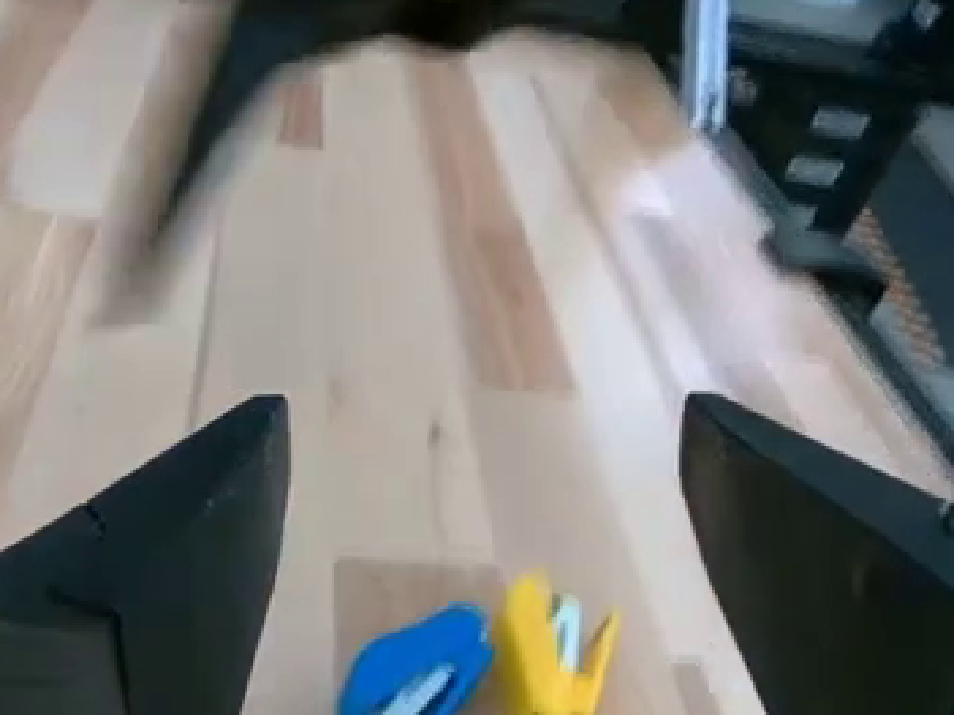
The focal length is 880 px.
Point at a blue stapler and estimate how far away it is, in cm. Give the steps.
Pixel: (419, 667)
Edge pixels: (373, 645), (458, 708)
Size in the image = √((458 - 373)² + (708 - 645)²) = 106 px
Real size ≈ 2.3 cm
Distance = focal length × real size / size in the image = 880 × 2.3 / 106 = 19.1 cm
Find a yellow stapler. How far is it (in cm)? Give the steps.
Pixel: (553, 667)
Edge pixels: (499, 648), (604, 676)
Size in the image = √((604 - 499)² + (676 - 648)²) = 109 px
Real size ≈ 2.5 cm
Distance = focal length × real size / size in the image = 880 × 2.5 / 109 = 20.2 cm
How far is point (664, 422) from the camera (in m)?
0.312
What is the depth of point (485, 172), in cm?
43.2
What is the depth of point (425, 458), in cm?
27.4
